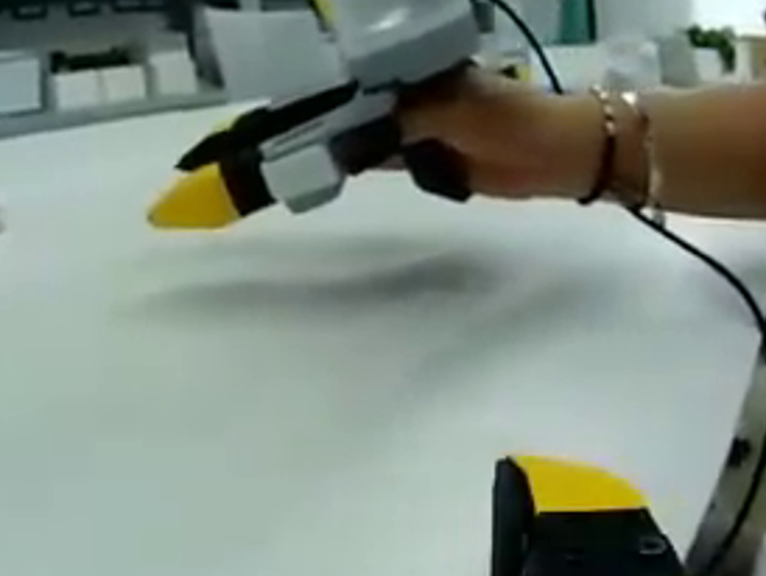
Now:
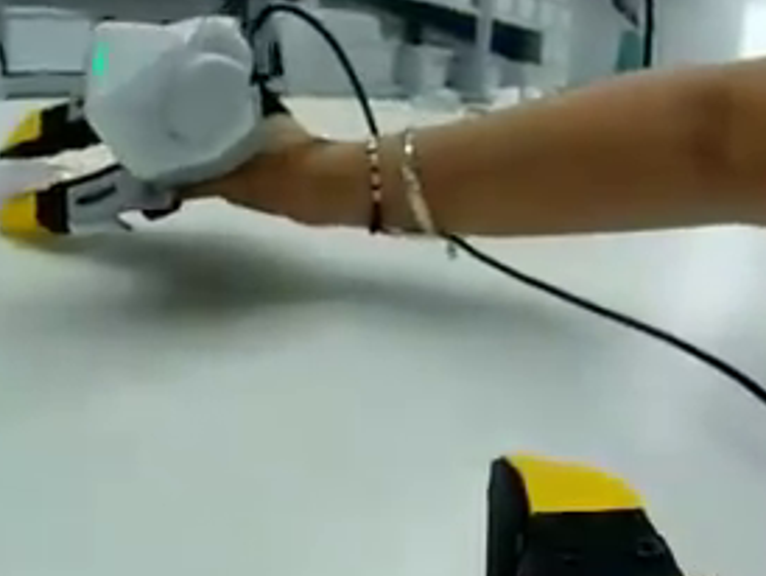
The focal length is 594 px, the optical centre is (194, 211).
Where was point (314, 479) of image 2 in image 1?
[145, 438]
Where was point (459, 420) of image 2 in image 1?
[307, 376]
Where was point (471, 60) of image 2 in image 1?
hidden
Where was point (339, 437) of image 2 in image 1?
[179, 400]
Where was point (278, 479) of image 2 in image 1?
[110, 440]
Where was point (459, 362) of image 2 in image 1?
[324, 322]
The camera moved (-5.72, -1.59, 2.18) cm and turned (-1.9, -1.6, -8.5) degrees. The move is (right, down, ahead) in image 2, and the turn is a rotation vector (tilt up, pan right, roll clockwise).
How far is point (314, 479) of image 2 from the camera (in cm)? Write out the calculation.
In image 1: (145, 438)
Lens distortion: too large to triangulate
Depth by eye ≈ 16.3 cm
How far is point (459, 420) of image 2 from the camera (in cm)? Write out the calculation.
In image 1: (307, 376)
Lens distortion: too large to triangulate
Depth by eye ≈ 18.9 cm
